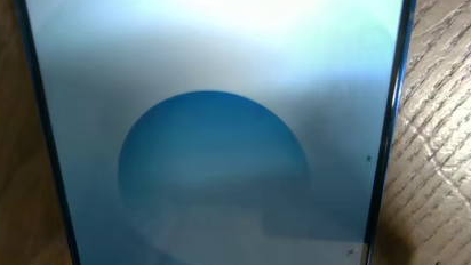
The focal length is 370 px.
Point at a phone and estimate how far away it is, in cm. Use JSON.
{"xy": [216, 58], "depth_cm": 7.4}
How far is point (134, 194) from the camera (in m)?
0.09
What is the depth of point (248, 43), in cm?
7.3
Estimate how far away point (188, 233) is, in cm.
9.1
